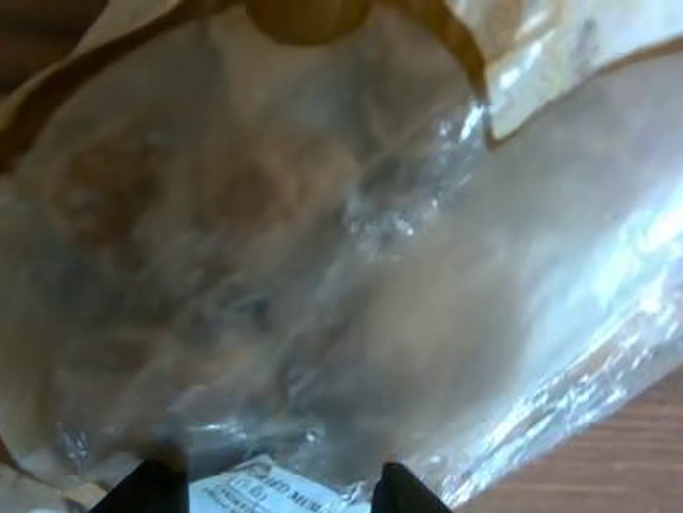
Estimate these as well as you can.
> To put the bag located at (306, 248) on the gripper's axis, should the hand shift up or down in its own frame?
up
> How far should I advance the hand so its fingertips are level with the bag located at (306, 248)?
0.019 meters
